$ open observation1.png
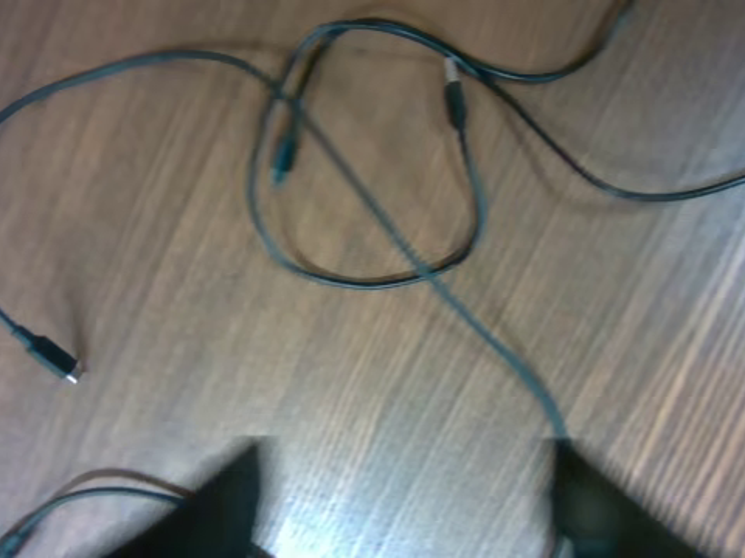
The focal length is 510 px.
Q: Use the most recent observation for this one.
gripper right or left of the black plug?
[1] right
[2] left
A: [1]
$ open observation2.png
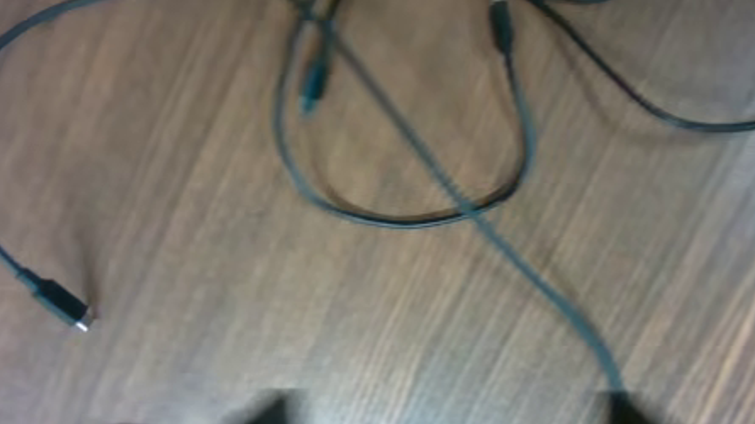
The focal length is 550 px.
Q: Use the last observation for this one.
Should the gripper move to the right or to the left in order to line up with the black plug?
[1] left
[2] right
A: [1]
